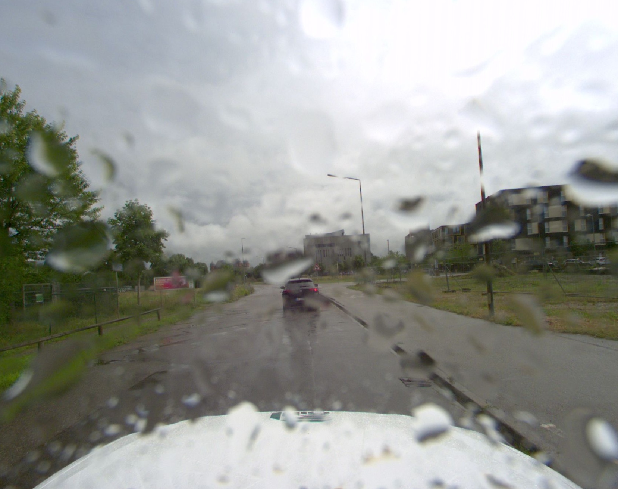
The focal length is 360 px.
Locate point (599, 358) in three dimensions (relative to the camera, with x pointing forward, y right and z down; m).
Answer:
(5.46, 4.32, 1.69)

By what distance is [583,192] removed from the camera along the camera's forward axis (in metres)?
74.1

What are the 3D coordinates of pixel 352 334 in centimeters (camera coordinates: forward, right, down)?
(925, 111, 230)

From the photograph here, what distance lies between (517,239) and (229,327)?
76813 millimetres

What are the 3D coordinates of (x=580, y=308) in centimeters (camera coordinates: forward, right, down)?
(1114, 818, 194)

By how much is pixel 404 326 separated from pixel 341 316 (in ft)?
13.8

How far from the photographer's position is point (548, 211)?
2941 inches

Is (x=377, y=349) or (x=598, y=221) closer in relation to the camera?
(x=377, y=349)

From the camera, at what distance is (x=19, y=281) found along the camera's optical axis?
11024mm

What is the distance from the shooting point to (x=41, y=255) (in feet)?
49.9

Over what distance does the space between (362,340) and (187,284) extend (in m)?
17.0

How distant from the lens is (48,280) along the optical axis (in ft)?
65.6

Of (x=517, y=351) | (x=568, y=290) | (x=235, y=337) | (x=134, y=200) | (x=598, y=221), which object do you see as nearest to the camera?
(x=517, y=351)

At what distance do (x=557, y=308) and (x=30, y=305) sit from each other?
77.7 ft

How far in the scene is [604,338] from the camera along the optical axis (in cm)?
658

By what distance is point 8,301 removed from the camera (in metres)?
10.1

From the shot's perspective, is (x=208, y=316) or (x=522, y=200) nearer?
(x=208, y=316)

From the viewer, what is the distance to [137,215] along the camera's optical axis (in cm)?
2215

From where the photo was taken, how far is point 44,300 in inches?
754

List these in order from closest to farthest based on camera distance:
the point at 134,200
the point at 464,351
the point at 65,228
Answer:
the point at 464,351
the point at 65,228
the point at 134,200

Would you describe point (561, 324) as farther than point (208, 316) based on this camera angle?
No

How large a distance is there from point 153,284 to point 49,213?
8214 millimetres

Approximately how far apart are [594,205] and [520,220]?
527 inches
